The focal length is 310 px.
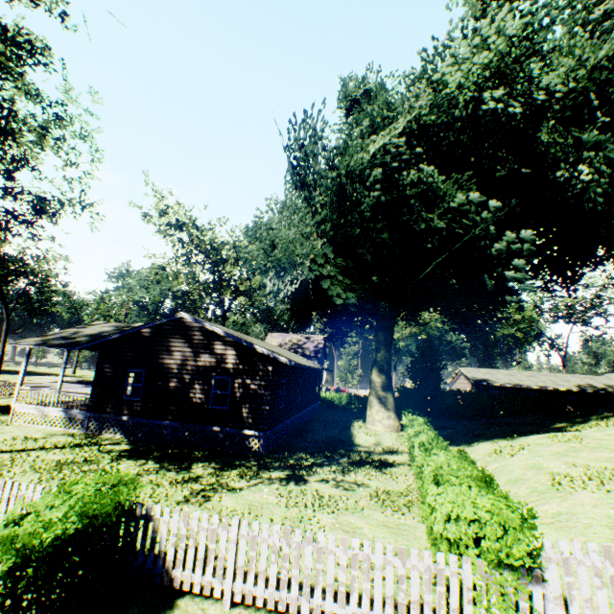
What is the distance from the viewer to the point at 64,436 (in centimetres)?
1569

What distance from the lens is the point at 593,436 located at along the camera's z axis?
1428cm

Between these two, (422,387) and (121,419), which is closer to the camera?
(121,419)

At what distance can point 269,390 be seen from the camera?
50.3 feet

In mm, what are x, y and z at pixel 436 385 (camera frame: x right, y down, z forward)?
(14645, 8874, 34844)

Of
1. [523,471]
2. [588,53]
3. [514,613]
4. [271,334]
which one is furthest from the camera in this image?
[271,334]

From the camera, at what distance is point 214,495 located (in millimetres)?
9734

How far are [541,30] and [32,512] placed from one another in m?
19.8

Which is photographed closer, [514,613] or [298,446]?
[514,613]

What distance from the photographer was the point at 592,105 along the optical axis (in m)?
15.5

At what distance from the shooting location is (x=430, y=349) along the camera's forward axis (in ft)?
120

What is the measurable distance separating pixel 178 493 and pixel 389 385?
16.4 m

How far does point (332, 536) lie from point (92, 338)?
19.6 m

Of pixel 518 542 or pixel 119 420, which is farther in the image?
pixel 119 420

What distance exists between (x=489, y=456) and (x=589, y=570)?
25.6 ft

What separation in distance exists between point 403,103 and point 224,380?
22844 mm

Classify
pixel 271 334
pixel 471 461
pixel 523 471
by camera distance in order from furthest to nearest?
pixel 271 334
pixel 523 471
pixel 471 461

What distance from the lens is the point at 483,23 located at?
1127 cm

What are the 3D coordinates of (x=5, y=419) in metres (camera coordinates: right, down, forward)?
(-17.98, 6.72, 18.30)

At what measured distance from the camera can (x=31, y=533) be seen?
4.03m

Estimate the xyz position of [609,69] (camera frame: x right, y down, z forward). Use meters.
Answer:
(15.31, -12.01, 15.53)

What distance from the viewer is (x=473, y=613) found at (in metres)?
4.68

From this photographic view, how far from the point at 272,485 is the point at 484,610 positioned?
770cm
